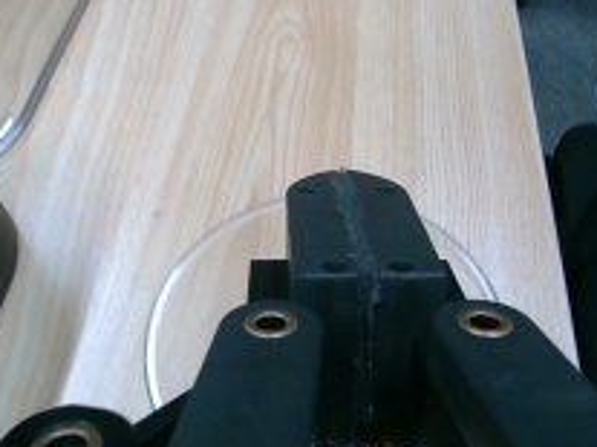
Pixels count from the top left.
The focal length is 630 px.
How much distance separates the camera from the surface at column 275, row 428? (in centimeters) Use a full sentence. The distance from the camera to the surface at column 275, row 428 is 6.1 cm.
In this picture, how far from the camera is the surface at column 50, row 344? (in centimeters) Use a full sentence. Measured from the camera, the surface at column 50, row 344 is 22.3 cm away.
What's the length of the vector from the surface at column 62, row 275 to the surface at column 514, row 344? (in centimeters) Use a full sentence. Taking depth into account, the surface at column 62, row 275 and the surface at column 514, row 344 are 20.3 cm apart.
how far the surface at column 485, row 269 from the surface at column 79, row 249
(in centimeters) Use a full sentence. The surface at column 485, row 269 and the surface at column 79, row 249 sit about 15.8 cm from each other.
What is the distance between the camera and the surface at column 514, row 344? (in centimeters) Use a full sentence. The picture puts the surface at column 514, row 344 at a depth of 7.5 cm.
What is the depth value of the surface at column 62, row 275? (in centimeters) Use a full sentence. Along the camera's viewing axis, the surface at column 62, row 275 is 24.0 cm out.
